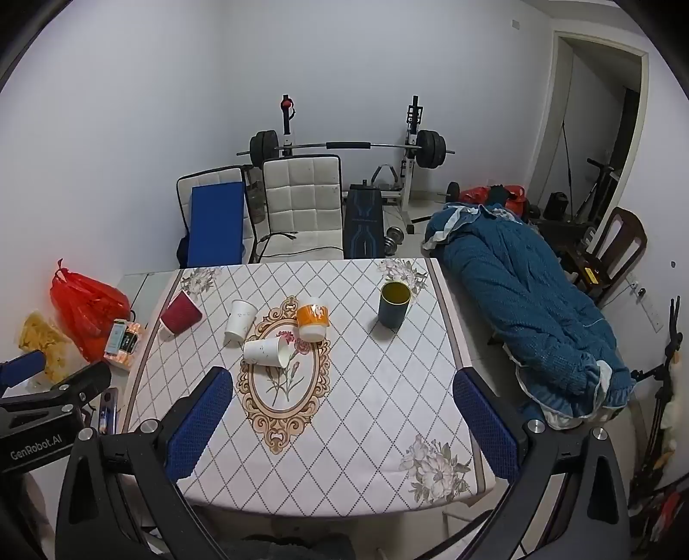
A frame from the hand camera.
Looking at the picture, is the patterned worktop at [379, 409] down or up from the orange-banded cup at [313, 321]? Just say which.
Down.
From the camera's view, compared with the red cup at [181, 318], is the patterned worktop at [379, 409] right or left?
Right.
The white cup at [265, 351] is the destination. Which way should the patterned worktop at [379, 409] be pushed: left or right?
Left.
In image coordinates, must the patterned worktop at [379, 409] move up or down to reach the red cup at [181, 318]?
Up.
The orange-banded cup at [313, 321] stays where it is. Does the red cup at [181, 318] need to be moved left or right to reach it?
Right.
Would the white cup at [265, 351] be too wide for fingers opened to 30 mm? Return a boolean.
True
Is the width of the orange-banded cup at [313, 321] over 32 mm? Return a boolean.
True
